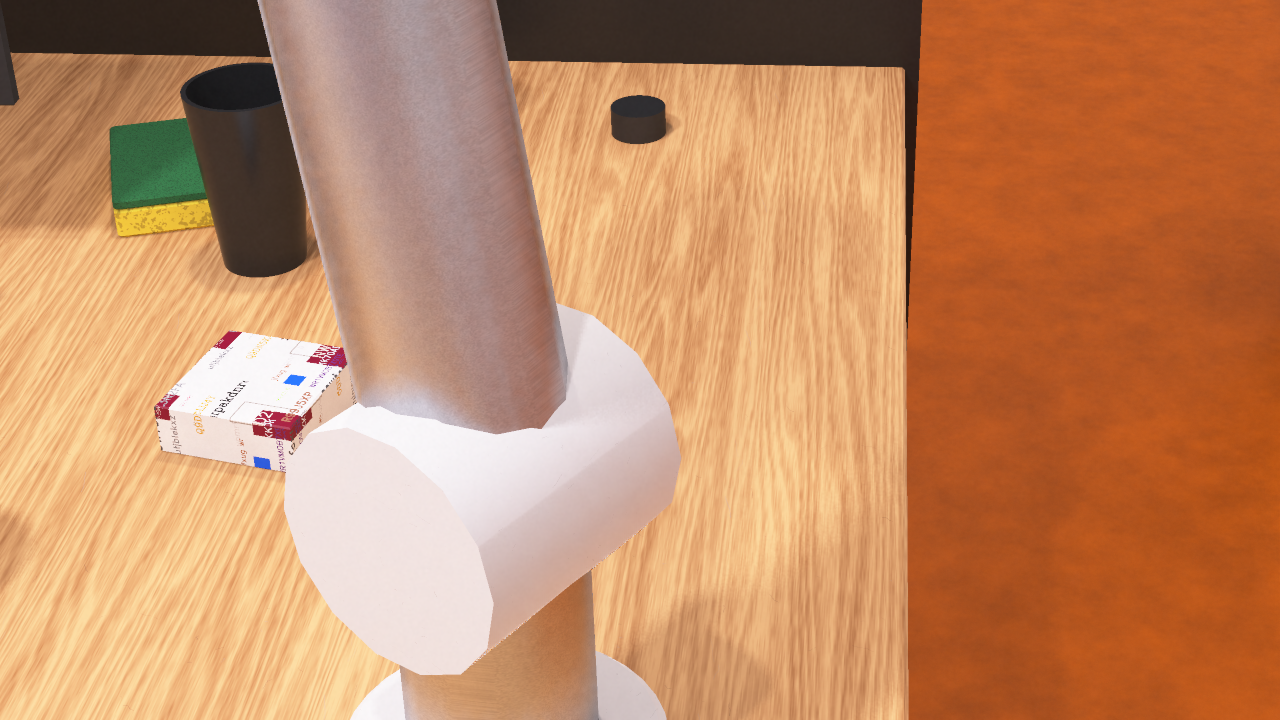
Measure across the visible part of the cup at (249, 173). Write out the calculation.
True size ≈ 12.5 cm
Endpoints: (223, 66), (275, 275)
Apparent size = √((275 - 223)² + (275 - 66)²) = 215 px
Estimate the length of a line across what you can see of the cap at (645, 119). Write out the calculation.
True size ≈ 3.5 cm
Endpoints: (611, 119), (665, 119)
Apparent size = 665 - 611 = 54 px
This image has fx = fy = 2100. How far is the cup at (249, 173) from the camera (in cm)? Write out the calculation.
Distance from the camera = focal length · true size / apparent size = 2100 · 12.5 / 215 = 122.1 cm
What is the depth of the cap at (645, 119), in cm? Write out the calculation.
Distance from the camera = focal length · true size / apparent size = 2100 · 3.5 / 54 = 136.1 cm
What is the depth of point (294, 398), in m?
1.060
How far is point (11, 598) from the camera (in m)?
0.969
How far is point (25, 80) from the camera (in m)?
1.492
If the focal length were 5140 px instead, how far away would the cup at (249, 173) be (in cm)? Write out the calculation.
Distance from the camera = focal length · true size / apparent size = 5140 · 12.5 / 215 = 298.8 cm
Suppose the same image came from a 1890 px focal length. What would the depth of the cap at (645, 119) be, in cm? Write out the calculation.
Distance from the camera = focal length · true size / apparent size = 1890 · 3.5 / 54 = 122.5 cm
